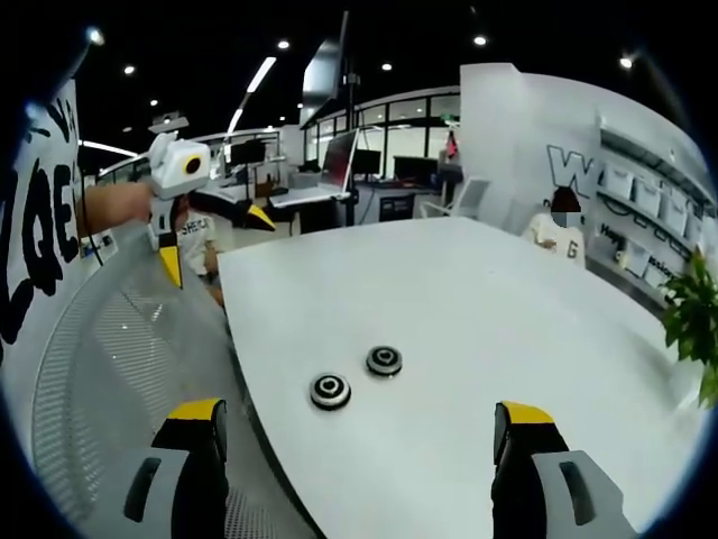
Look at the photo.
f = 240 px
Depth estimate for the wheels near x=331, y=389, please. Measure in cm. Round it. Depth: 23 centimetres.
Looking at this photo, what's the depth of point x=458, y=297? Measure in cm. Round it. Somewhere near 43 centimetres.
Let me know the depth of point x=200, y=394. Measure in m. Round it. Looks like 0.19 metres.
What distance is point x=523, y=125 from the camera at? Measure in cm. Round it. I'd say 140 centimetres.
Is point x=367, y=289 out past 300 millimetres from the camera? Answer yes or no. yes
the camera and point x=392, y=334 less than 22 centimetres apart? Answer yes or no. no
